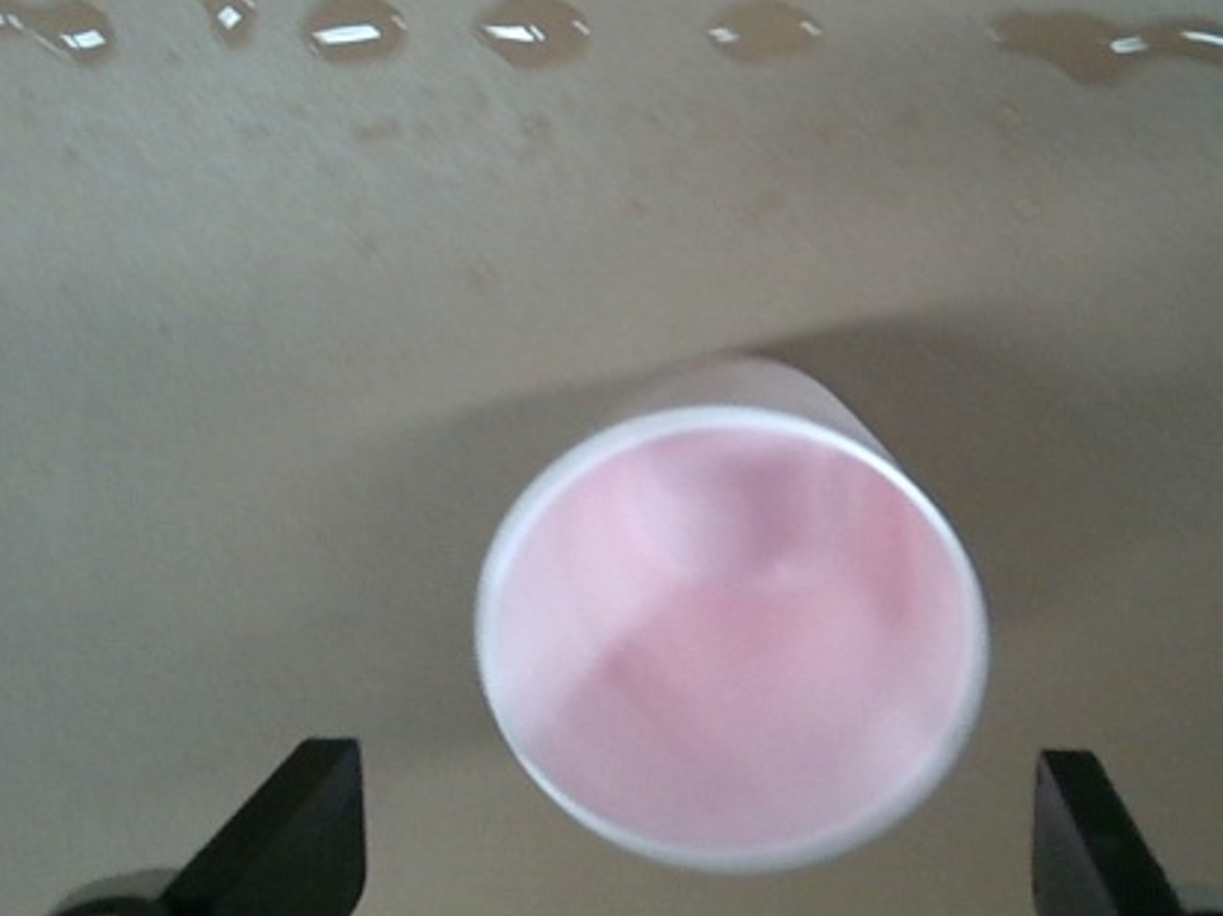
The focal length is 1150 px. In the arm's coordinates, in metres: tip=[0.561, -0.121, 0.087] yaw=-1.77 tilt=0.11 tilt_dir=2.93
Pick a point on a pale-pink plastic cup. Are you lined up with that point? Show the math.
Pale-pink plastic cup: pixel (735, 617)
Going straight down, the gripper lands at: (727, 570)
Error right in the picture ≈ 0.002 m
Error up in the picture ≈ -0.009 m
Picture right, in the arm's axes = (cos(yaw), sin(yaw)) = (cos(-1.77), sin(-1.77)) = (-0.198, -0.980)
Picture up, in the arm's axes = (-sin(yaw), cos(yaw)) = (0.980, -0.198)
Move = error right × picture right + error up × picture up = 0.002 × (-0.198, -0.980) + (-0.009) × (0.980, -0.198) = (-0.009, 0.000) m
Target = tip + move = (0.561, -0.121) + (-0.009, 0.000) = (0.552, -0.121) m
Distance to move = √((-0.009)² + 0.000²) = 0.009 m
Lined up (within 0.02 m)? 0.009 < 0.02, so yes
